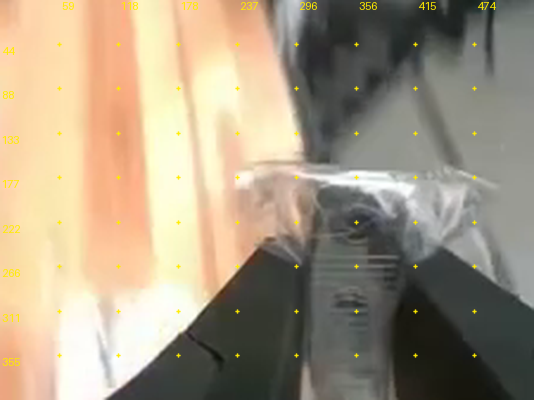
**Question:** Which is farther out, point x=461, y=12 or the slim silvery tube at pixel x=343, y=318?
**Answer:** point x=461, y=12

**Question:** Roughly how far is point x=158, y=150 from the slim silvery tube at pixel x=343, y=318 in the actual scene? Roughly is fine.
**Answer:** 41 centimetres

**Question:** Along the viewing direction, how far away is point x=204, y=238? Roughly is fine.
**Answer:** 47 centimetres

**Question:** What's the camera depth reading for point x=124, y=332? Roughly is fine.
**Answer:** 37 centimetres

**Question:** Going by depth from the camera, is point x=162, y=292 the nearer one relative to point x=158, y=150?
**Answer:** yes

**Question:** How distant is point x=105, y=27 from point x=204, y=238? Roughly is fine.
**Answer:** 18 centimetres

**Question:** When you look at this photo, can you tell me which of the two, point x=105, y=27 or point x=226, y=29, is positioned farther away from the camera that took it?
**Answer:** point x=226, y=29

